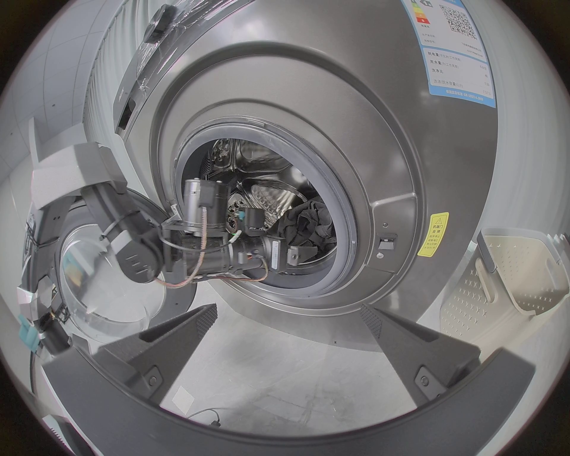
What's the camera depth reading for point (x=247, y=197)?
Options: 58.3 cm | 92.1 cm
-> 58.3 cm
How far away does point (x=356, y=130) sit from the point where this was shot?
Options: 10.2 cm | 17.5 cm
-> 10.2 cm
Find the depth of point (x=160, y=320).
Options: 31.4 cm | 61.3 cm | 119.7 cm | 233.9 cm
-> 31.4 cm
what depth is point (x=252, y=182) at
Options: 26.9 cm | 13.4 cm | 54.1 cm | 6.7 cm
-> 54.1 cm
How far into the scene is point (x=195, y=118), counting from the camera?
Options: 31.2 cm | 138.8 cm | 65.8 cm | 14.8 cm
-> 14.8 cm
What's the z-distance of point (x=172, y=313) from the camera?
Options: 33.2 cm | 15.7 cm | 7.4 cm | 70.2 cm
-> 33.2 cm
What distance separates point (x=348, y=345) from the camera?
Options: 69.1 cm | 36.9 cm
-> 36.9 cm
